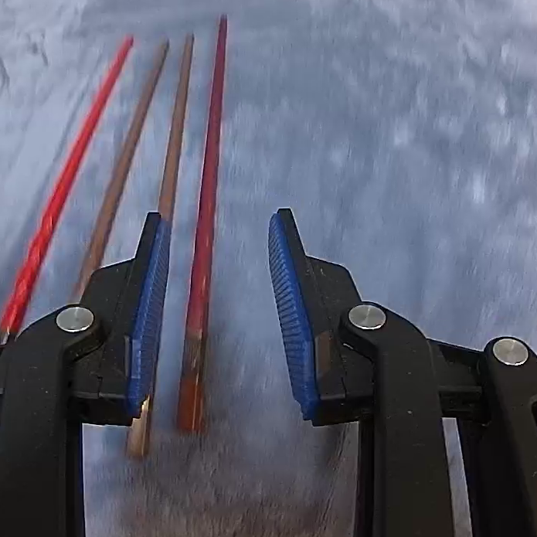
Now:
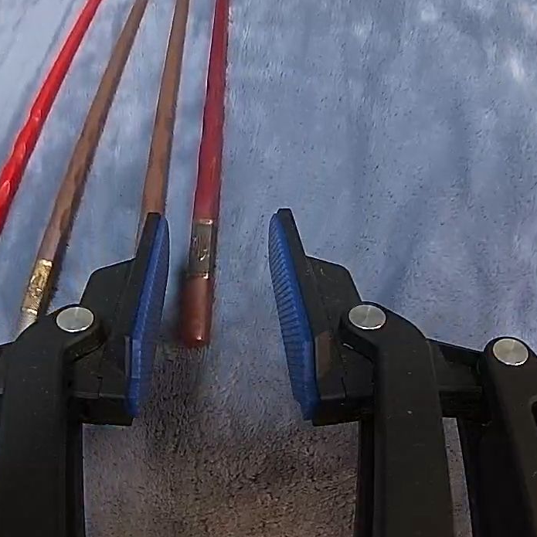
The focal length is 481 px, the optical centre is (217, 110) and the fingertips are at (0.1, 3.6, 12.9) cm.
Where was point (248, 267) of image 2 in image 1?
[230, 372]
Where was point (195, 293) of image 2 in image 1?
[188, 392]
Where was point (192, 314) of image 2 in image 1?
[185, 407]
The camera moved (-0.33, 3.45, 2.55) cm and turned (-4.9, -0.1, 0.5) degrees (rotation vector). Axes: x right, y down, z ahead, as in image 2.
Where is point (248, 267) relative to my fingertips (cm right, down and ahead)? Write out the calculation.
Same point in image 1: (230, 372)
Lens distortion: too large to triangulate
Estimated depth ≈ 14.0 cm
Right of the camera ≈ 0.9 cm
Down from the camera ≈ 4.8 cm
Offset = (right, down, depth) - fingertips = (0.9, 4.8, 14.0) - (0.1, 3.6, 12.9) = (0.8, 1.2, 1.1) cm
Between the fingers? maybe
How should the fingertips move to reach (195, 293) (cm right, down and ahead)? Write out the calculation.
Same point in image 1: (188, 392)
Lens distortion: too large to triangulate
Estimated depth ≈ 13.5 cm
Right of the camera ≈ -0.6 cm
Down from the camera ≈ 5.4 cm
Offset = (right, down, depth) - fingertips = (-0.6, 5.4, 13.5) - (0.1, 3.6, 12.9) = (-0.7, 1.8, 0.6) cm
Between the fingers? no
